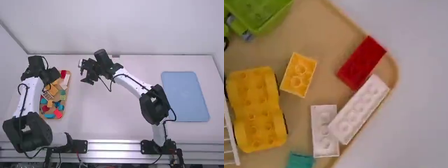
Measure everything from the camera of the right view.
What's the minimum gripper opening that fits around the yellow car @ (257, 108)?
5.3 cm.
How long is the yellow car @ (257, 108), as best you can tell?
9.7 cm.
